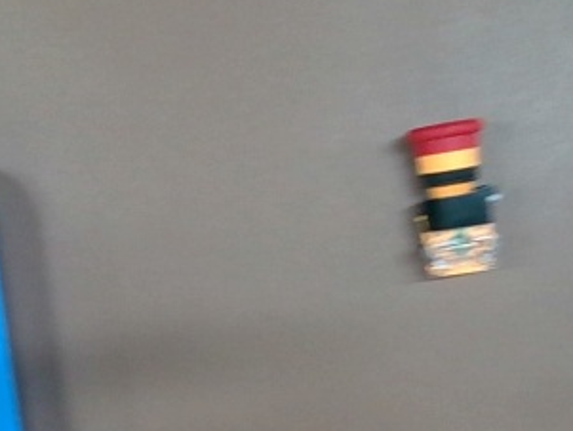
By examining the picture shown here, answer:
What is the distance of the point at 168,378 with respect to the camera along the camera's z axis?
414mm

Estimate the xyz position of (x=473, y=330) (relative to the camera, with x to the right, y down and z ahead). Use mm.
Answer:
(102, 64, 403)

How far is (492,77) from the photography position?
405 mm

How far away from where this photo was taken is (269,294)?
411mm

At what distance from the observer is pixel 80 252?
419mm

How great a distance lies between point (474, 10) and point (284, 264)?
166 mm

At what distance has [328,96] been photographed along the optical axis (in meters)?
0.410

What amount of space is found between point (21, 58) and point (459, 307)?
0.922ft

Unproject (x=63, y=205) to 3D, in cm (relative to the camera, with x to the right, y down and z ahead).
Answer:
(-12.7, -0.5, 42.0)

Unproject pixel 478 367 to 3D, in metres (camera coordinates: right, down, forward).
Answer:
(0.106, 0.084, 0.402)

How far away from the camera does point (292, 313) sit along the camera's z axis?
1.344 feet

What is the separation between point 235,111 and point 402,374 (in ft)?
0.564

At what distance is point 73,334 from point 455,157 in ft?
0.764

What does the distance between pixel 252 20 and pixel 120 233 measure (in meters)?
0.137

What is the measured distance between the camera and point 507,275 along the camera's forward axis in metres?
0.402

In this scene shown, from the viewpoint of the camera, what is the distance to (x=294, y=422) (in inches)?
16.08

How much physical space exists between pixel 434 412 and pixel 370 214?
0.380 ft

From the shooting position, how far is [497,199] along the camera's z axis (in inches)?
15.88
